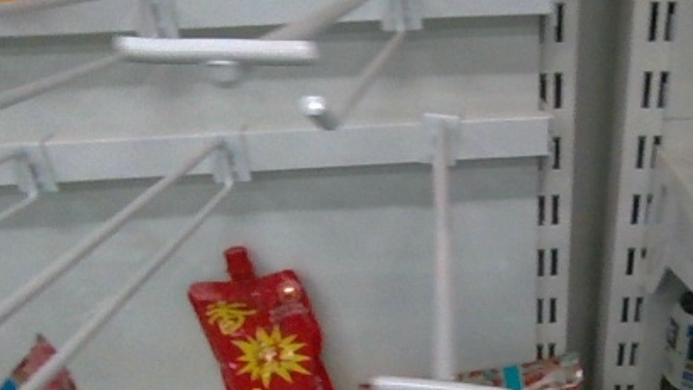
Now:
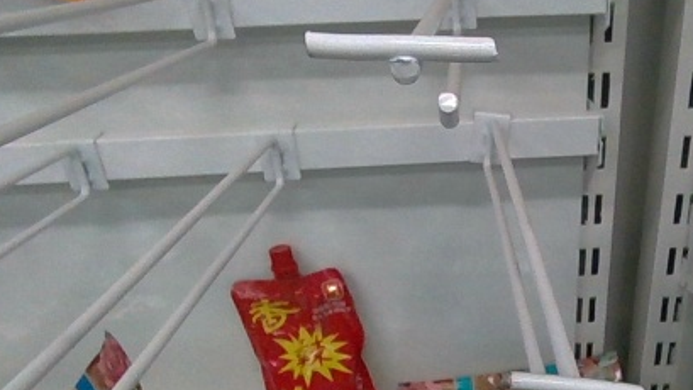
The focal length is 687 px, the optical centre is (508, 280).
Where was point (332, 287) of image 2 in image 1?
[289, 289]
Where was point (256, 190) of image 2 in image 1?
[206, 192]
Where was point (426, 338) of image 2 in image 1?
[385, 339]
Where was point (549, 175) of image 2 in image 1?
[505, 176]
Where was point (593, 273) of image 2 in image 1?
[552, 274]
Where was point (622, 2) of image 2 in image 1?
[572, 2]
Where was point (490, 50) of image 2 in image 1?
[313, 51]
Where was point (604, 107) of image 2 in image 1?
[557, 108]
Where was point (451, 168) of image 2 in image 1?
[404, 169]
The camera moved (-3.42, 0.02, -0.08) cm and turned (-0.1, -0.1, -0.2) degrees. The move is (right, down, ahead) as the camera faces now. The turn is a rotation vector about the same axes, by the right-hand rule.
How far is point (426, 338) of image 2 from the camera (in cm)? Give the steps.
Match in image 1: (385, 339)
Lens distortion: small
With the camera's turn undone = (385, 339) rotated by (0.1, 0.1, 0.2) degrees = (386, 337)
Parallax in x = 386 - 426 = -40 px
Pixels from centre = 386 - 508 = -122 px
Depth = (focal length * move right - pixels from centre * move ahead) / parallax = (687 * (-3.42) - (-122) * (-0.08)) / (-40) = (-2349.54 - 9.76) / (-40) = -2359.3 / (-40) = 59.0 cm
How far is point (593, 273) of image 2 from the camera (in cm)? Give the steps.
Match in image 1: (552, 274)
Lens distortion: small
With the camera's turn undone = (552, 274) rotated by (0.1, 0.1, 0.2) degrees = (553, 273)
Parallax in x = 553 - 593 = -40 px
Pixels from centre = 553 - 508 = 45 px
Depth = (focal length * move right - pixels from centre * move ahead) / parallax = (687 * (-3.42) - 45 * (-0.08)) / (-40) = (-2349.54 - (-3.6)) / (-40) = -2345.94 / (-40) = 58.6 cm
